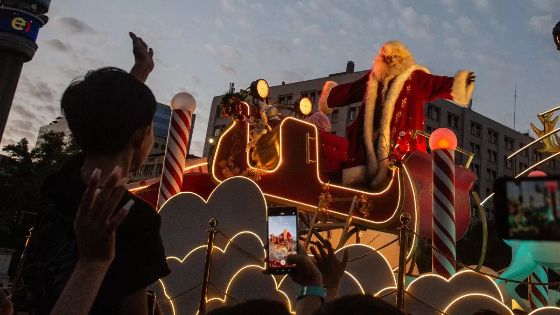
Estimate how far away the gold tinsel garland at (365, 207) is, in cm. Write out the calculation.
Endpoints: (365, 194), (365, 217)
Actual size ≈ 29.4 cm
Size in pixels = 217 − 194 = 23 px
Focal length ≈ 520 px
Distance from the camera = focal length × actual size ÷ size in pixels = 520 × 29.4 ÷ 23 = 664.7 cm
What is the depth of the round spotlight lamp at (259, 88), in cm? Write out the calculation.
Endpoints: (248, 87), (269, 87)
Actual size ≈ 29.8 cm
Size in pixels = 269 − 248 = 21 px
Distance from the camera = focal length × actual size ÷ size in pixels = 520 × 29.8 ÷ 21 = 737.9 cm
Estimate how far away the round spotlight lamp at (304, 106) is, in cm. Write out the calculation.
Endpoints: (304, 96), (304, 116)
Actual size ≈ 31.6 cm
Size in pixels = 116 − 96 = 20 px
Distance from the camera = focal length × actual size ÷ size in pixels = 520 × 31.6 ÷ 20 = 821.6 cm
